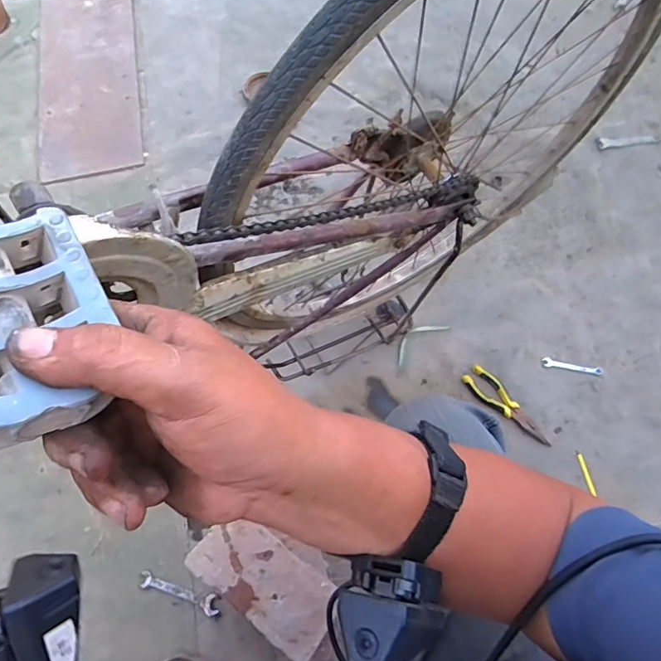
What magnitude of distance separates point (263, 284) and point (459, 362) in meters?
0.599

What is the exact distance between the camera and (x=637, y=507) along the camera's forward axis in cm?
88.2

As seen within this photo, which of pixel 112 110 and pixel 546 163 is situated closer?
pixel 546 163

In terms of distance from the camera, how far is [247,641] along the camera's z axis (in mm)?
788

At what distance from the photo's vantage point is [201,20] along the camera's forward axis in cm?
130.8

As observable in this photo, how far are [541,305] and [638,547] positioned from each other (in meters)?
0.832

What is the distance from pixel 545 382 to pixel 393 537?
797mm

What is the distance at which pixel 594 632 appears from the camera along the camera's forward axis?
246 mm

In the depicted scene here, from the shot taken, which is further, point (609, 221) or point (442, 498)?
point (609, 221)

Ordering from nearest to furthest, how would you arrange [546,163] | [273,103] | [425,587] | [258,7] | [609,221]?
[425,587] < [273,103] < [546,163] < [609,221] < [258,7]

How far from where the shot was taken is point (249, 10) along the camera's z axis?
1.330m

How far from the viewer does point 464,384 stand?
3.109ft

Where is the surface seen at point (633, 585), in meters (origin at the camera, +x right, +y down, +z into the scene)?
(0.144, 0.122, 0.239)

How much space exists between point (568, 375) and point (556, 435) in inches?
4.66

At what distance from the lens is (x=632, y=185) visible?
1108mm

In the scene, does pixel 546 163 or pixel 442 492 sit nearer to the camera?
pixel 442 492

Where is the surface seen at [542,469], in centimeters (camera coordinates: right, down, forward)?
(37.8, 25.0, 88.7)

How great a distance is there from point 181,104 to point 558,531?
4.163ft

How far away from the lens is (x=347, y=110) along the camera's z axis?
121.1 cm

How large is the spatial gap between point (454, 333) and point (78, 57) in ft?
3.881

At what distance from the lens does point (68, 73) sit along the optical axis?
1.201 meters

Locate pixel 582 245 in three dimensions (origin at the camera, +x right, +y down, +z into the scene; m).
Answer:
(0.530, -0.178, 1.052)

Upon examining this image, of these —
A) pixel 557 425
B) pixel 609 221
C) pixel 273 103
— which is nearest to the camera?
pixel 273 103
